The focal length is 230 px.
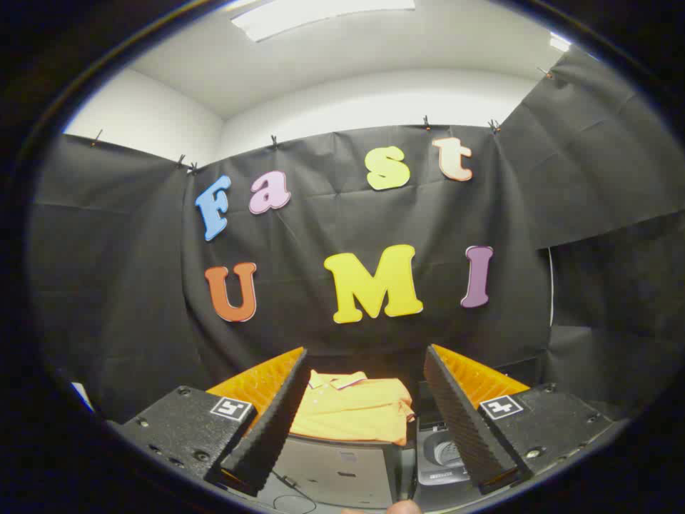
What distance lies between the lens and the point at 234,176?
100.5cm

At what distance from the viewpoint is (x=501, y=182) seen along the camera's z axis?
75.4 centimetres

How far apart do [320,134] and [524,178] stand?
3.058ft

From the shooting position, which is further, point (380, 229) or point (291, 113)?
point (291, 113)

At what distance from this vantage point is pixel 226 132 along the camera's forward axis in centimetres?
127.9

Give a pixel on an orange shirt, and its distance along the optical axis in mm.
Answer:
[353,410], 373 mm

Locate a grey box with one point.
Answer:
[335,467]

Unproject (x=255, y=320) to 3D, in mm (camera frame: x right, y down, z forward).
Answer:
(-403, 329, 962)

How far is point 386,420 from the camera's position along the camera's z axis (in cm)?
32.4

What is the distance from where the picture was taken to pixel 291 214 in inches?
36.42

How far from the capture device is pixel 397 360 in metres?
0.826

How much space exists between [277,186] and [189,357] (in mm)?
1109

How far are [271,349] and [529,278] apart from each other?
118.4 cm

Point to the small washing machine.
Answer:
(444, 457)

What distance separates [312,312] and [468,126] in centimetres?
119.2

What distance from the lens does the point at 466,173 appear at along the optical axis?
78.0 cm

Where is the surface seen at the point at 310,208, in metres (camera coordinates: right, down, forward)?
(-0.133, -0.224, 0.902)

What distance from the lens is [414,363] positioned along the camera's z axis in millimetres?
811

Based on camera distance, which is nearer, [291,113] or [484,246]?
[484,246]

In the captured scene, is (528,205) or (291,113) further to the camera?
(291,113)
